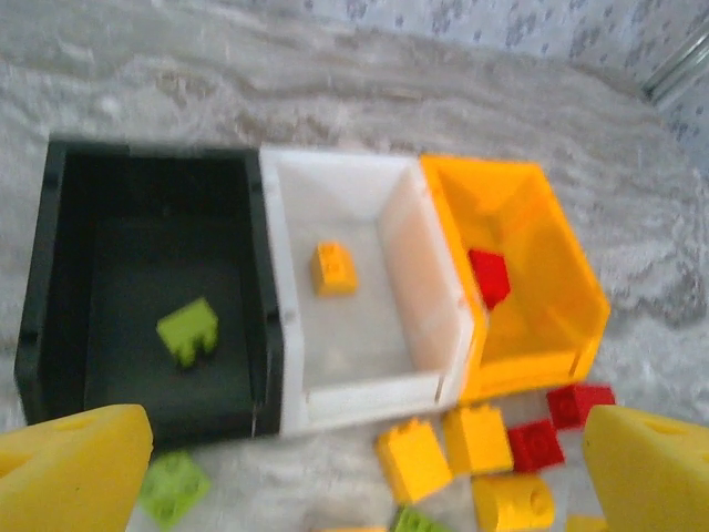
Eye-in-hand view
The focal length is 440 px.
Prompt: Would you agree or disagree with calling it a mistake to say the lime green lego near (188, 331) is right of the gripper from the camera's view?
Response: agree

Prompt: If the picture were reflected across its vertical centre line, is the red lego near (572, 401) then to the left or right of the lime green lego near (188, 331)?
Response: left

